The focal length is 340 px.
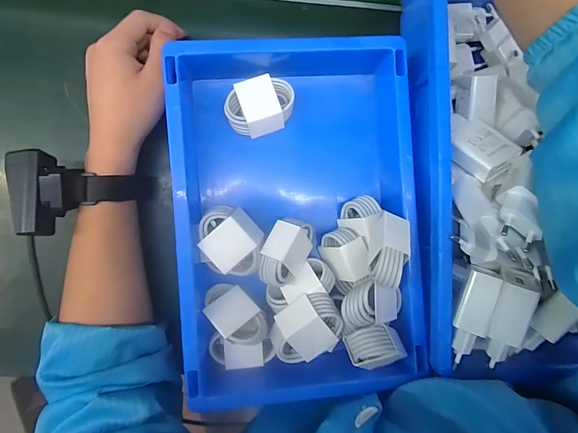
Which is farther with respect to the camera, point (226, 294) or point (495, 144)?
point (226, 294)

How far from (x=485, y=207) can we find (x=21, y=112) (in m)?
0.428

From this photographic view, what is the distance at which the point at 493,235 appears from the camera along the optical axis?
24.4 centimetres

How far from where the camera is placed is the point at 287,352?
0.309 m

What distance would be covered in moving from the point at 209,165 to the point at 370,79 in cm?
18.5

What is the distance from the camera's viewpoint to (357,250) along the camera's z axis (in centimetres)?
31.7

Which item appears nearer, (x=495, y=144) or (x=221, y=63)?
(x=495, y=144)

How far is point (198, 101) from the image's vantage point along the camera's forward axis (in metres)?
0.330

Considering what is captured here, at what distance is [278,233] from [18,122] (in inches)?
10.95

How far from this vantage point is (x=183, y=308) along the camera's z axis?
0.949 feet

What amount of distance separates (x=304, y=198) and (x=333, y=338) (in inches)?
5.25

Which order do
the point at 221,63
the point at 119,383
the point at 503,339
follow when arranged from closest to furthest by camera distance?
the point at 503,339 → the point at 119,383 → the point at 221,63

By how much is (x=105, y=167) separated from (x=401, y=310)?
29.1 cm

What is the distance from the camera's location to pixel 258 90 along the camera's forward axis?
0.318m

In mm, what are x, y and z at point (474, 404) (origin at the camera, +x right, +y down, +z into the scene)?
(123, 125, 235)

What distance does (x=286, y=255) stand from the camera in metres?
0.303

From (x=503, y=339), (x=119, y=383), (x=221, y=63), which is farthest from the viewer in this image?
(x=221, y=63)

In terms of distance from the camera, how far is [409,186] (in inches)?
11.78

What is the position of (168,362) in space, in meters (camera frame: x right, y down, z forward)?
(-0.110, 0.132, 0.321)

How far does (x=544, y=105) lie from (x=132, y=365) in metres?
0.373

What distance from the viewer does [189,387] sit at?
0.296 m

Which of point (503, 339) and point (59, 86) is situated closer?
point (503, 339)

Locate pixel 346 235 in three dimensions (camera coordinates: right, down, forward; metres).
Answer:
(0.054, 0.017, 0.324)
